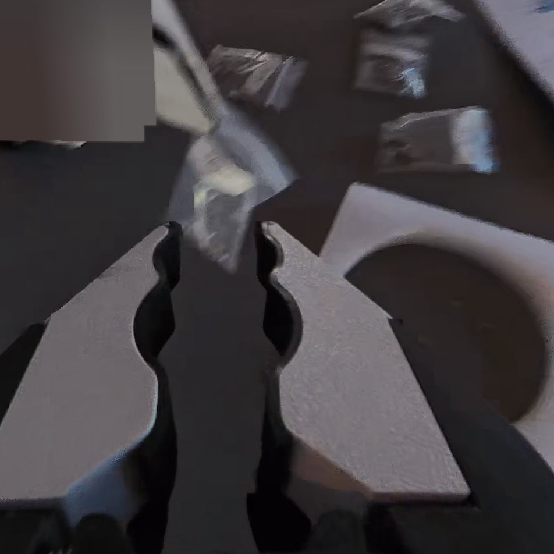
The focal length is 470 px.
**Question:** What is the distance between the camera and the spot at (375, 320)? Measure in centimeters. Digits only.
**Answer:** 9.8

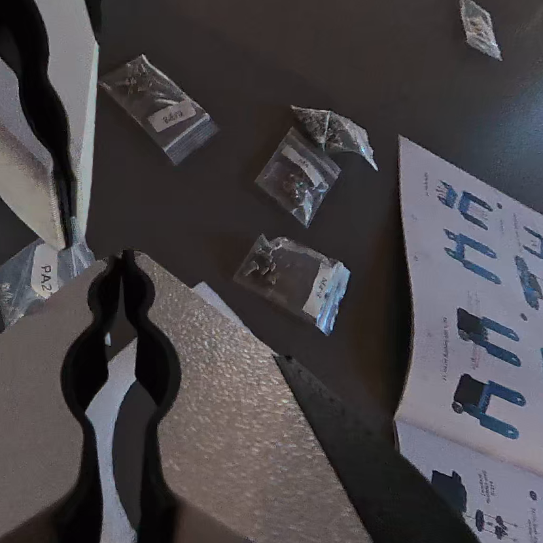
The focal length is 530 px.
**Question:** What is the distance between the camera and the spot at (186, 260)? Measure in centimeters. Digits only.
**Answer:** 26.3

